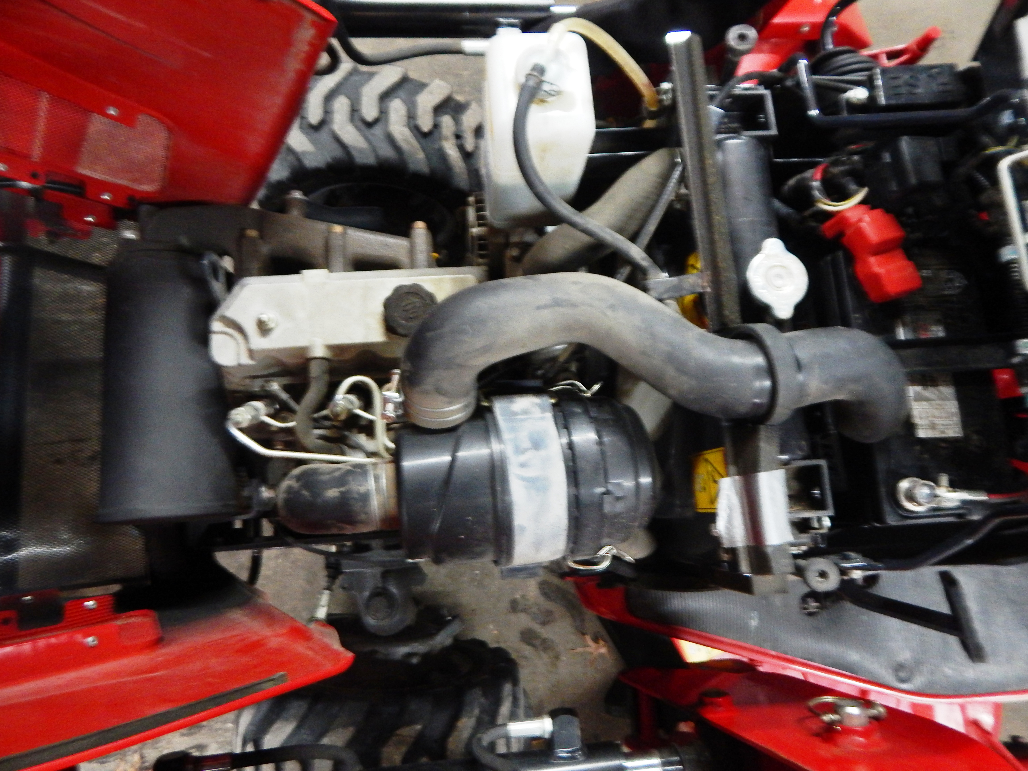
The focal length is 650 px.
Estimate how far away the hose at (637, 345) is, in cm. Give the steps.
Edges: (405, 351), (905, 370)
Physical size ≈ 41.7 cm
Size in the image = sqrt((905 - 405)^2 + (370 - 351)^2) = 500 px
Distance = focal length * physical size / size in the image = 650 * 41.7 / 500 = 54.2 cm
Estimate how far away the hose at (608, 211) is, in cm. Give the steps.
Edges: (521, 274), (677, 152)
Physical size ≈ 18.4 cm
Size in the image = sqrt((677 - 521)^2 + (274 - 152)^2) = 198 px
Distance = focal length * physical size / size in the image = 650 * 18.4 / 198 = 60.4 cm
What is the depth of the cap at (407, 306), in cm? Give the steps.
Edges: (423, 286), (387, 330)
Physical size ≈ 5.1 cm
Size in the image = sqrt((423 - 387)^2 + (330 - 286)^2) = 57 px
Distance = focal length * physical size / size in the image = 650 * 5.1 / 57 = 58.2 cm
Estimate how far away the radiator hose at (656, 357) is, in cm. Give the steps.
Edges: (405, 354), (905, 370)
Physical size ≈ 41.7 cm
Size in the image = sqrt((905 - 405)^2 + (370 - 354)^2) = 500 px
Distance = focal length * physical size / size in the image = 650 * 41.7 / 500 = 54.2 cm
